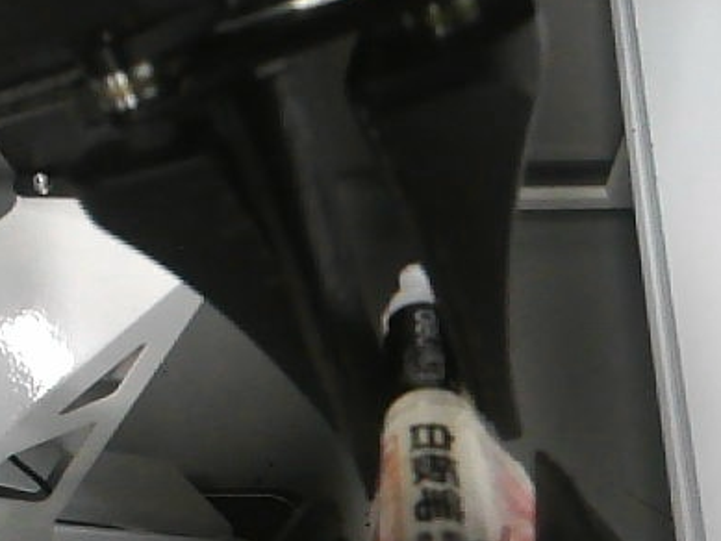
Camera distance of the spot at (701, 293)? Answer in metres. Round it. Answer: 0.48
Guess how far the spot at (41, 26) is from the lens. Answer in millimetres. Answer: 102
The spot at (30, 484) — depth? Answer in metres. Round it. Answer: 0.55
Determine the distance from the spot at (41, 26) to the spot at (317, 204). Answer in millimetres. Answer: 43
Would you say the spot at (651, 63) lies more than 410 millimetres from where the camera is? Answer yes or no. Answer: yes
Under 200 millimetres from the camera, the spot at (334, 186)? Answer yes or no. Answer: yes
